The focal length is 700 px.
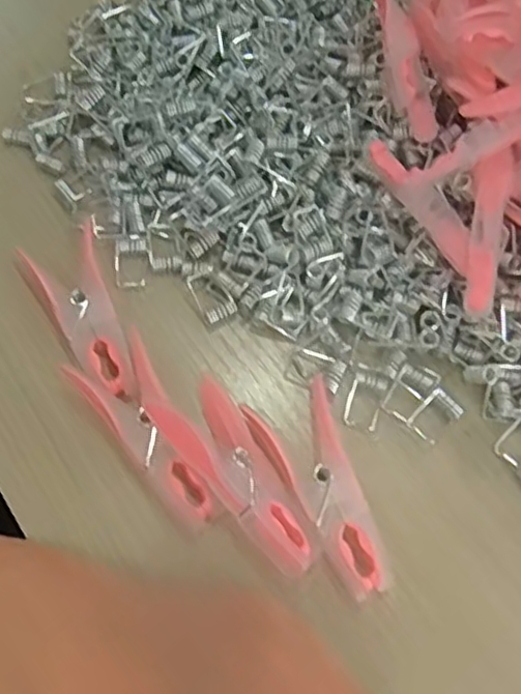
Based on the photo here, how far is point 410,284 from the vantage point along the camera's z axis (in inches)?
11.60

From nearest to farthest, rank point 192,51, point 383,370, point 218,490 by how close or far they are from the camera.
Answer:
1. point 218,490
2. point 383,370
3. point 192,51

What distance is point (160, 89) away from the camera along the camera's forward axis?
317 mm

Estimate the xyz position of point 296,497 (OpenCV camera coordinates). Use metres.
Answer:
(0.013, 0.054, 0.258)

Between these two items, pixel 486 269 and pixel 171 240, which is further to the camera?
pixel 171 240

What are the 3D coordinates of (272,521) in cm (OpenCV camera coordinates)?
(0.4, 6.0, 24.5)

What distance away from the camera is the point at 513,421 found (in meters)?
0.28

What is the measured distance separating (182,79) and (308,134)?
67 millimetres

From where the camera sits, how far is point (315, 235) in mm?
293

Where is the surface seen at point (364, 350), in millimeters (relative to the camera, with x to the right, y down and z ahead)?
(43, 1, 293)

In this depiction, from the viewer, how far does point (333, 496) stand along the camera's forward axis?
26.1 cm

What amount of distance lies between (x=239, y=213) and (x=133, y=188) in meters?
0.05

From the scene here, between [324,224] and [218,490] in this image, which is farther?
[324,224]

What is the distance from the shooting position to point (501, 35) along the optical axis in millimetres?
279

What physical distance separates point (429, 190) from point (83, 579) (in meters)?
0.20

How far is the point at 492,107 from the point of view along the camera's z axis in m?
0.27

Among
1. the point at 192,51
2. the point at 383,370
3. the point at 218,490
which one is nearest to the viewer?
the point at 218,490

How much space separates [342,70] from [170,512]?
21.1 cm

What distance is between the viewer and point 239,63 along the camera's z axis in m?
0.32

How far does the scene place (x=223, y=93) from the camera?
12.50 inches

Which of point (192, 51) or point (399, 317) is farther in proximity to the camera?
point (192, 51)

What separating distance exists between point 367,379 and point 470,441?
0.05m

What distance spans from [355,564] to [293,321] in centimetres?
9.5
